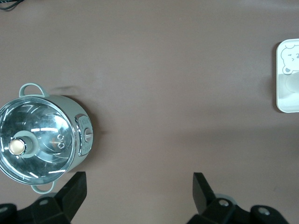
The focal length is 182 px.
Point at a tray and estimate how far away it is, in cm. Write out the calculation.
Pixel: (287, 77)
Edge pixels: (287, 39), (287, 112)
Size in the image = 112 - 39 = 73 px
Physical size ~ 22.1 cm
Depth = focal length * physical size / size in the image = 182 * 22.1 / 73 = 55.1 cm
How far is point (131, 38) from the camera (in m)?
0.575
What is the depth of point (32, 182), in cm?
49.6
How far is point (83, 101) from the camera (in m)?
0.600
